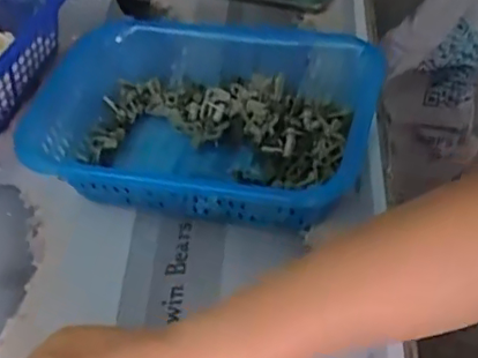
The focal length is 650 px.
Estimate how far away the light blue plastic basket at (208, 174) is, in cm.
51.8
